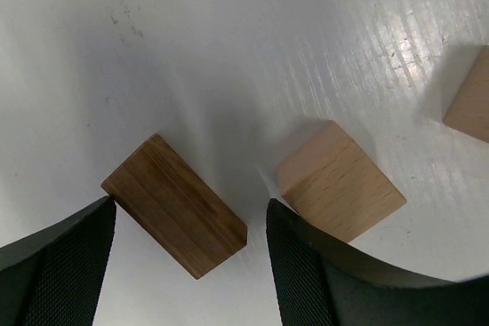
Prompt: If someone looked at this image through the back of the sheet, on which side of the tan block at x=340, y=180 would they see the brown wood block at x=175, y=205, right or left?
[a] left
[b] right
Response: b

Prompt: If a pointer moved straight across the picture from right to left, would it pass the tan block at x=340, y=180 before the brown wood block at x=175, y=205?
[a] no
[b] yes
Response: b

